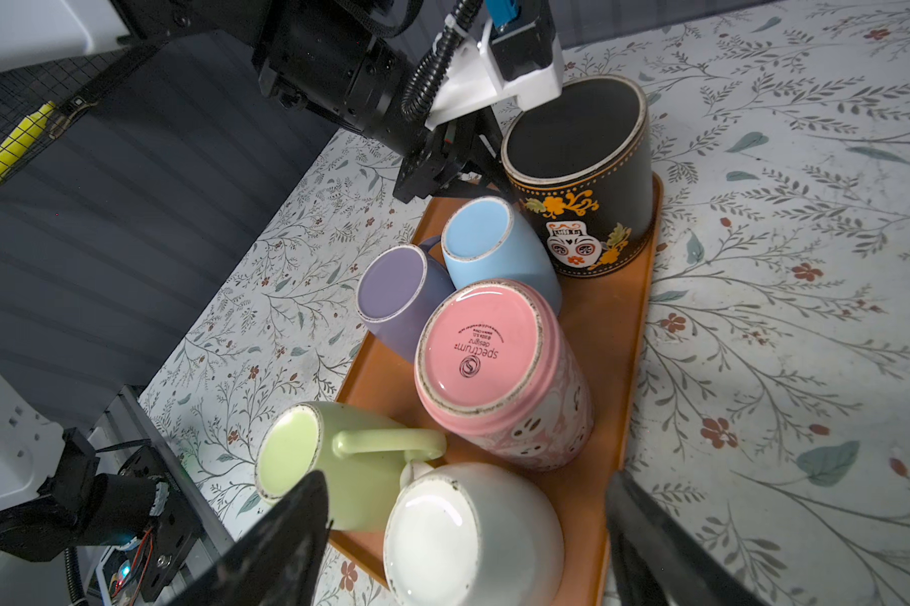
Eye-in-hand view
1. Comparing the pink mug at column 502, row 388 with the orange tray at column 610, row 297, which one lies farther from the fingertips of the gripper?
1: the orange tray 2: the pink mug
1: the orange tray
2. Relative to the gripper's fingertips, which is farther away, the white mug at column 472, row 541 or the base-up blue mug at column 492, row 247?
1: the white mug 2: the base-up blue mug
2: the base-up blue mug
